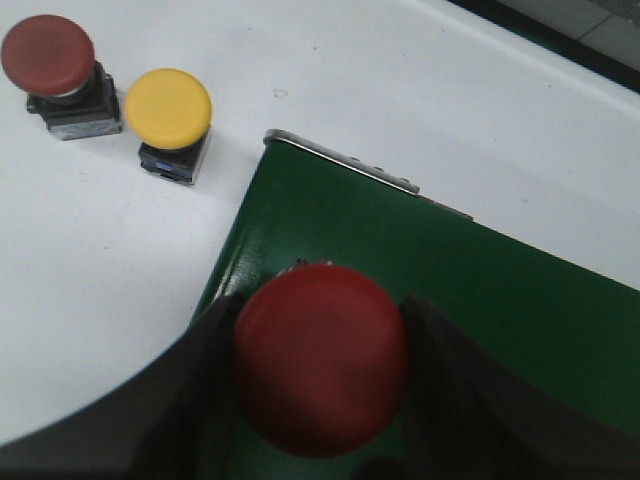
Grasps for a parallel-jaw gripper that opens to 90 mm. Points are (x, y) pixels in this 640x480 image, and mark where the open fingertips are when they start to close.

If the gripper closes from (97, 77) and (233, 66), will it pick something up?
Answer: No

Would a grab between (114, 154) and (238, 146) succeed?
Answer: Yes

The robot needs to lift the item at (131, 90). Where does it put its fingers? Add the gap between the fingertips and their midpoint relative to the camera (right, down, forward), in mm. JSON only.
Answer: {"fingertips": [[113, 140], [233, 116]], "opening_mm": 61, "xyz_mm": [-75, -46, 253]}

